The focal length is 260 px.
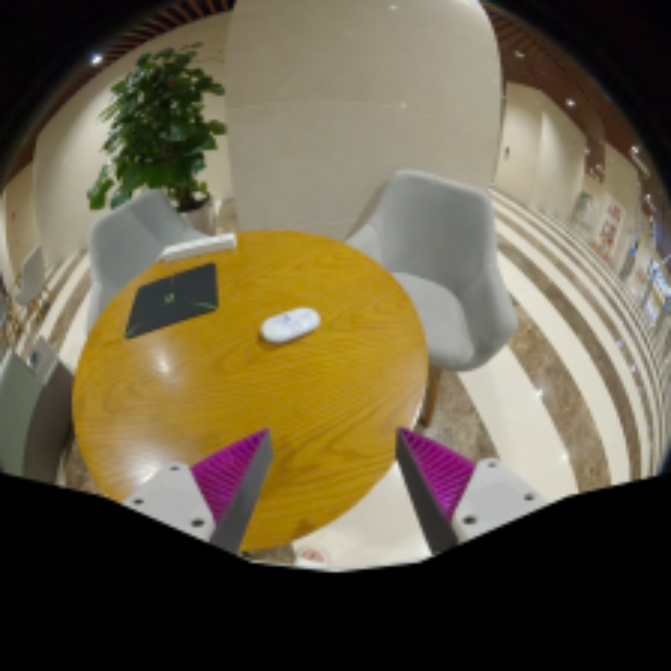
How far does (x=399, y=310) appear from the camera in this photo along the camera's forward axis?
0.516 metres

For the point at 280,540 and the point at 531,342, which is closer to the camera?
the point at 280,540

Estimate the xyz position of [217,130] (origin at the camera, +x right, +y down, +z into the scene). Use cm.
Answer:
(-80.4, -138.3, 120.6)

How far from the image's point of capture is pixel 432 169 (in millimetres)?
1081

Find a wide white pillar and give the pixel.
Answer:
(360, 106)

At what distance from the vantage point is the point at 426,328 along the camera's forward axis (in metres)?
0.937

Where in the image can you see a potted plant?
(163,121)

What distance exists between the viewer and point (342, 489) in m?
0.289

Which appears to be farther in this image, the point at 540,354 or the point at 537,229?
the point at 537,229

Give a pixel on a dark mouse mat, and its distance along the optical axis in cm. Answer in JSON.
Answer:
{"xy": [172, 298], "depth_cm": 52.9}

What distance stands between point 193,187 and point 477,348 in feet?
6.627

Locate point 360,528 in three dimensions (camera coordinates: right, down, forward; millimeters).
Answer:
(107, 830, 888)

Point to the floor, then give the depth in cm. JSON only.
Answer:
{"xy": [555, 390], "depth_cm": 134.9}

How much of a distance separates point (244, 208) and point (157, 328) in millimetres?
789

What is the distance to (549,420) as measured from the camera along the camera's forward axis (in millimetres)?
1201

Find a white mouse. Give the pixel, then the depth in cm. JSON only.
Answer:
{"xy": [289, 325], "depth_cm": 44.8}

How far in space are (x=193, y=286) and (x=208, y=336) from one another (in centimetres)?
19.0

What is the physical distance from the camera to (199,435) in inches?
12.89

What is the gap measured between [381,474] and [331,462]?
6.9 cm

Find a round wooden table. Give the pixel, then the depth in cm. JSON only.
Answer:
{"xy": [211, 405], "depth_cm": 36.2}

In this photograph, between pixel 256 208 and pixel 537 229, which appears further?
pixel 537 229

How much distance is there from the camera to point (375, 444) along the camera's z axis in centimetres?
33.2

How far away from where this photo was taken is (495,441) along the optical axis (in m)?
1.163
